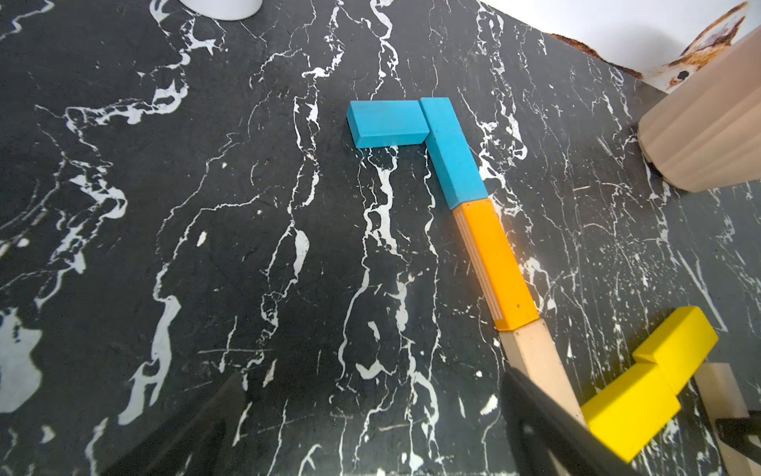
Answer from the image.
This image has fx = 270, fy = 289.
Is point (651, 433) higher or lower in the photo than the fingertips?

lower

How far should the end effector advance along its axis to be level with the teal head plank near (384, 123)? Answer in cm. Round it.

roughly 15 cm

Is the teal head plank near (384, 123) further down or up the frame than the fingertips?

up

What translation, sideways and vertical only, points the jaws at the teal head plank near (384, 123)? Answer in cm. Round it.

right by 1 cm / up by 7 cm

